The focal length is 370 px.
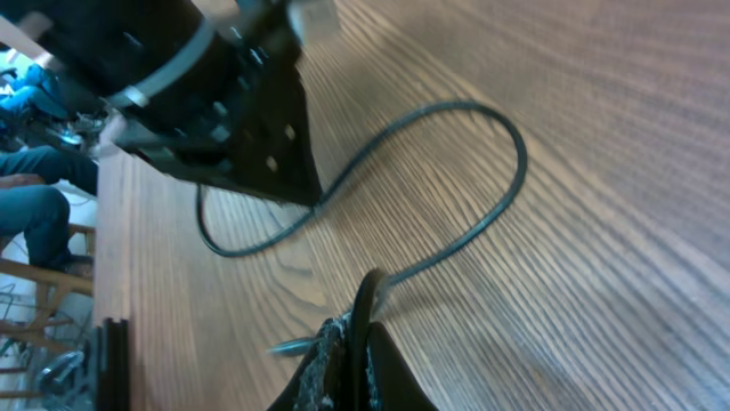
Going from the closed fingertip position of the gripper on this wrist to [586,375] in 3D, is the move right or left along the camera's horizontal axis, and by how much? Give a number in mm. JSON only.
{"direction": "right", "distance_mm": 94}

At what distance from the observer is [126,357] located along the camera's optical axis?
327 millimetres

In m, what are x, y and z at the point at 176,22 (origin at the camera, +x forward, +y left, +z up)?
(0.148, 0.075, 0.073)

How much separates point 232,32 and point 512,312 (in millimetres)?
195

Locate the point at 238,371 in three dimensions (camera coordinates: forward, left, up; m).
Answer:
(0.254, 0.085, -0.116)

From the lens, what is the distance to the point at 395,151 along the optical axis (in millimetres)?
256

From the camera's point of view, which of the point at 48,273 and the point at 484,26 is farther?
the point at 48,273

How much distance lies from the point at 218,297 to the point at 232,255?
35 millimetres

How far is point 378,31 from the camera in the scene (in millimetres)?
321

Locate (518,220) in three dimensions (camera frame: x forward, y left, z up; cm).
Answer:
(19.3, -8.2, -0.9)

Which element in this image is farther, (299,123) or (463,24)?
(463,24)

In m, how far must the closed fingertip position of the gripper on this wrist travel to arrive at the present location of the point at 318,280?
0.157

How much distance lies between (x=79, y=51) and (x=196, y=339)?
226 millimetres

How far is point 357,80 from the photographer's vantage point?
30.9 cm

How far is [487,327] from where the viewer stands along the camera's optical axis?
0.181 metres

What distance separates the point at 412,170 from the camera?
242 millimetres

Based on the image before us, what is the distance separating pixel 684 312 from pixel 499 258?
0.075 m

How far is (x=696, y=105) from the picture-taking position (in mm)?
170

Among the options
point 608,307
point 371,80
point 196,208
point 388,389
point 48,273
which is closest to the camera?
point 388,389

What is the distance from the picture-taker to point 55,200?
134.3 centimetres

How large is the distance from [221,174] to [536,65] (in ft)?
0.631

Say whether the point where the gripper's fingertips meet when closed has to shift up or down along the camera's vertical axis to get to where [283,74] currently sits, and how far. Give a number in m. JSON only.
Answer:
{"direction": "up", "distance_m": 0.097}

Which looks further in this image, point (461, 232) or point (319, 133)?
point (319, 133)

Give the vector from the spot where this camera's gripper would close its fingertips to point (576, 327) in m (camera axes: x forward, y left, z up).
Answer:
(0.067, -0.095, -0.019)

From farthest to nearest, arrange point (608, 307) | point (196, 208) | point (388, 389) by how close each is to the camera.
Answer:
point (196, 208), point (608, 307), point (388, 389)

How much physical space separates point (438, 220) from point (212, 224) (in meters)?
0.220

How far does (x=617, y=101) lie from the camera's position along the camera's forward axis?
0.190 m
